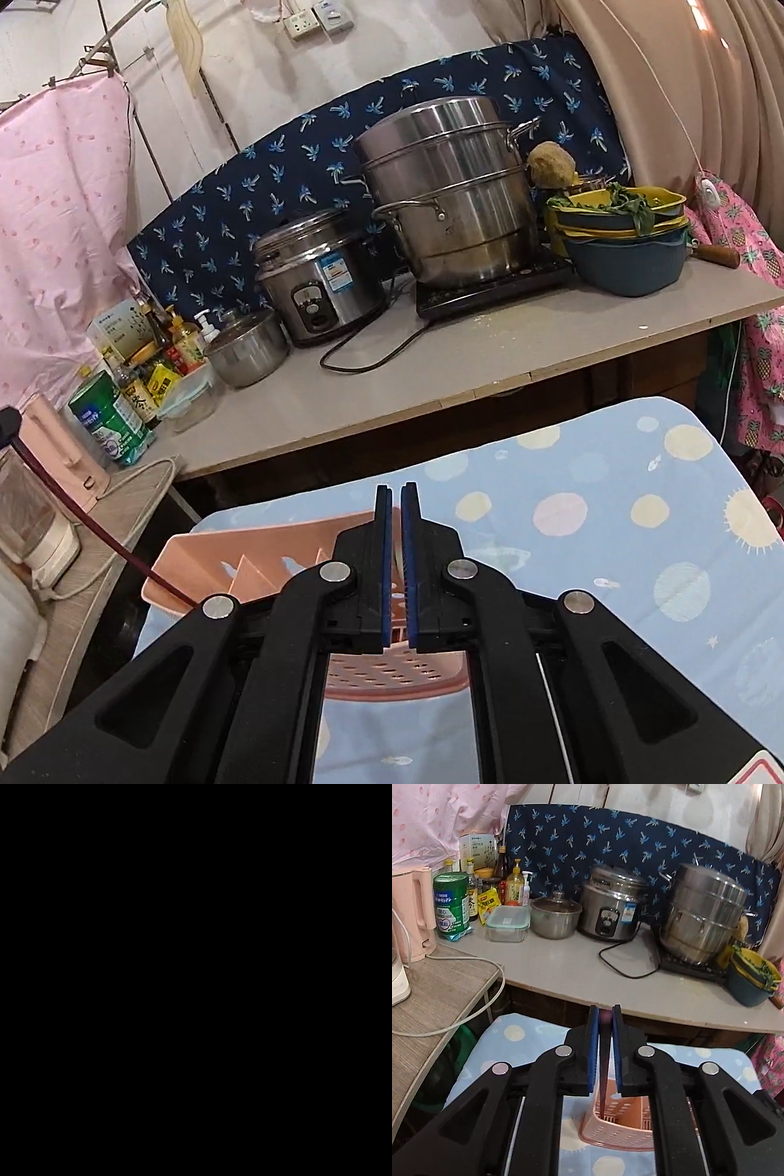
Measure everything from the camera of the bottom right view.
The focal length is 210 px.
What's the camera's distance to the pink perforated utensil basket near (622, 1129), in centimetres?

17.0 centimetres.

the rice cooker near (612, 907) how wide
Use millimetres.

225 millimetres.

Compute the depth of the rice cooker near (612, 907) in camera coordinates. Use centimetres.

69.3 centimetres.

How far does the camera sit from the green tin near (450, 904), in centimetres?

48.4 centimetres.

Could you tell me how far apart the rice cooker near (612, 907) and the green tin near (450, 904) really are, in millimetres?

535 millimetres.

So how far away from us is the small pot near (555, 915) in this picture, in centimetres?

66.0 centimetres.

